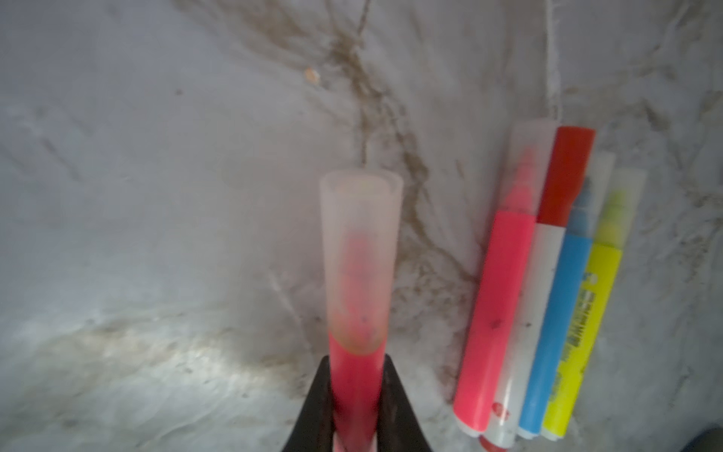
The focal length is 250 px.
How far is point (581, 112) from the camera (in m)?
0.119
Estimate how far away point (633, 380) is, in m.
0.164
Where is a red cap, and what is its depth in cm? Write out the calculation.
Location: (568, 176)
Endpoints: (547, 172), (583, 180)
Apparent size = sqrt((583 - 547)^2 + (180 - 172)^2) = 37 px
Real size ≈ 1.6 cm
Depth = focal length * real size / apparent size = 250 * 1.6 / 37 = 10.8 cm
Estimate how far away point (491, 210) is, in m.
0.115
